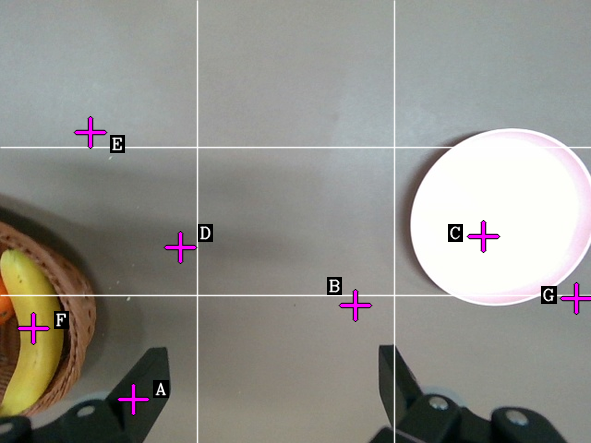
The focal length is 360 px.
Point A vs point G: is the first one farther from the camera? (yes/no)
no
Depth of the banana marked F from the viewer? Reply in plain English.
The depth is 41.3 centimetres.
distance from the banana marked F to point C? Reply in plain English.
Close to 53.3 centimetres.
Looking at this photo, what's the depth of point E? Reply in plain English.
About 42.6 centimetres.
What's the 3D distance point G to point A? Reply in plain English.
Best guess: 49.5 centimetres.
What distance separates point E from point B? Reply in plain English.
38.5 centimetres or so.
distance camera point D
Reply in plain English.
Looks like 44.4 centimetres.
